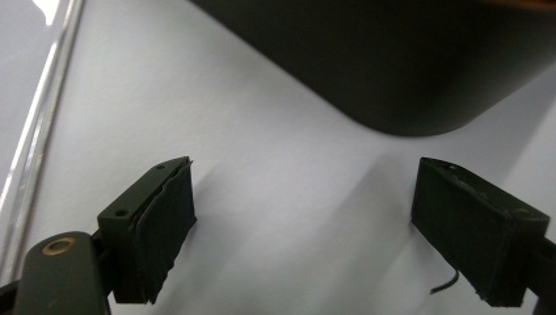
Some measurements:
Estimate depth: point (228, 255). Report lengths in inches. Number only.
4.2
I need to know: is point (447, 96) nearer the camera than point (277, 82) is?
yes
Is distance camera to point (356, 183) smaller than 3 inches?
no
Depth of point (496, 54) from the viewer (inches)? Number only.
2.9
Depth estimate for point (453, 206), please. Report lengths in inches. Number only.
3.0
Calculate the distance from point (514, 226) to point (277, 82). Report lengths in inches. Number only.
3.9
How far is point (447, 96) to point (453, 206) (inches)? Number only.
1.5
